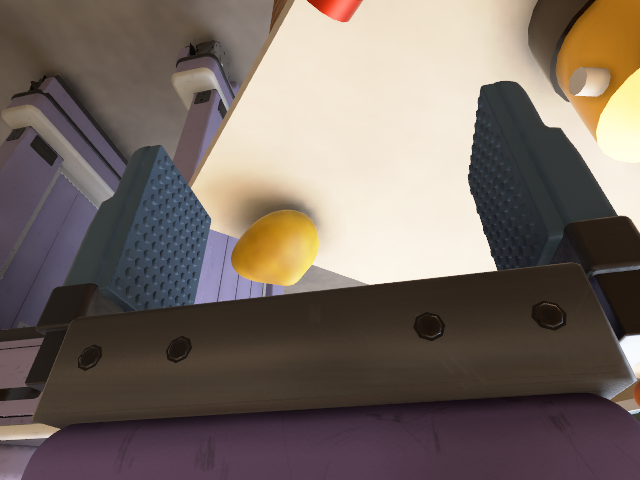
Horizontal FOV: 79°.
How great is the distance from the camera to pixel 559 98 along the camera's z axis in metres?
0.36

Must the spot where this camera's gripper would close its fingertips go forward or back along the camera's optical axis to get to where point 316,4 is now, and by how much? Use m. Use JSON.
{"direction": "forward", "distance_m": 0.088}

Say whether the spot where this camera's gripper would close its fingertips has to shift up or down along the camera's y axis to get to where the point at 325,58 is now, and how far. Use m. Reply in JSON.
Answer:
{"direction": "up", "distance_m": 0.128}

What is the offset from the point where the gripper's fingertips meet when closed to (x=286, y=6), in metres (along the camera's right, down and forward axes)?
(-0.028, -0.164, 0.186)

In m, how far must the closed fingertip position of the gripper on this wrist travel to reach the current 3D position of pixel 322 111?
0.26

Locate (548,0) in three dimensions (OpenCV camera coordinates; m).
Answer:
(0.166, -0.174, 0.283)

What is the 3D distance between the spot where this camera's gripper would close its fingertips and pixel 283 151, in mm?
293

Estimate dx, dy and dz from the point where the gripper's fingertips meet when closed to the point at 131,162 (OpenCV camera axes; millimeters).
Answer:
(-58, 2, -11)

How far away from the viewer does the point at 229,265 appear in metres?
0.92

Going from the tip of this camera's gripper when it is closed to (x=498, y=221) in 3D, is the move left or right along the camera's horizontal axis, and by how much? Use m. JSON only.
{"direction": "right", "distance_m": 0.048}

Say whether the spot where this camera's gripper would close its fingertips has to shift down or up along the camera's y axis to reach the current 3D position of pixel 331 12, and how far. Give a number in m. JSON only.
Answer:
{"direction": "up", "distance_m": 0.103}

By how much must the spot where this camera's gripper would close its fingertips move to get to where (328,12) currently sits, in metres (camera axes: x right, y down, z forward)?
(0.004, -0.103, 0.091)

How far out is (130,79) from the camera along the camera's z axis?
1119 mm

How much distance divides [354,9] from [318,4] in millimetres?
24

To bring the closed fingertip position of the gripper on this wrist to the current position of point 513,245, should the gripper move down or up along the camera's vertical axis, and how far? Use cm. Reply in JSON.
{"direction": "down", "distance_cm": 2.7}

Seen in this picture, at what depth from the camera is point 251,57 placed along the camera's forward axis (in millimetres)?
1069

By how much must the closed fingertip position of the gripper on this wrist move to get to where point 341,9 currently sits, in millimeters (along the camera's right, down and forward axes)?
(11, -105, 91)

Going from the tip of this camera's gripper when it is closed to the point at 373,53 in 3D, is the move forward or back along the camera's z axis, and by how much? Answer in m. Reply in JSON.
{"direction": "forward", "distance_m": 0.198}
